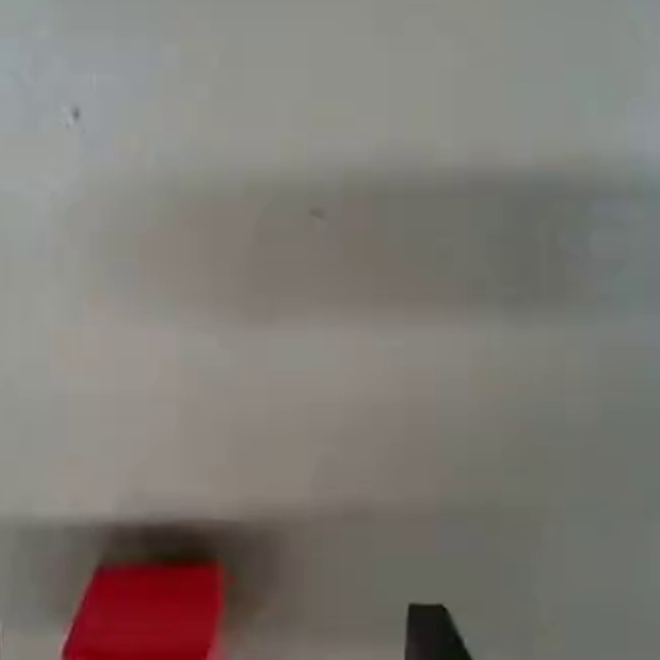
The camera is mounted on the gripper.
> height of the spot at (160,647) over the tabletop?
3.2 cm
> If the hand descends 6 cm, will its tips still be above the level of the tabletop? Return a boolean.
false
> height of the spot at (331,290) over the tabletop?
0.0 cm
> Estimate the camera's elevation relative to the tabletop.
17.2 cm
